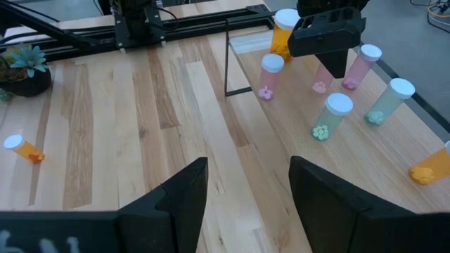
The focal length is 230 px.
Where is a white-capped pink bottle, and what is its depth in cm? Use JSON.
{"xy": [370, 53], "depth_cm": 29.0}
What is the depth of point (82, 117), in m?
0.476
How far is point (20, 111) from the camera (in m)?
0.480
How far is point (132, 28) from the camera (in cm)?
57.3
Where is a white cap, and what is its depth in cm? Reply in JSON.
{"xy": [338, 102], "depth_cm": 23.9}
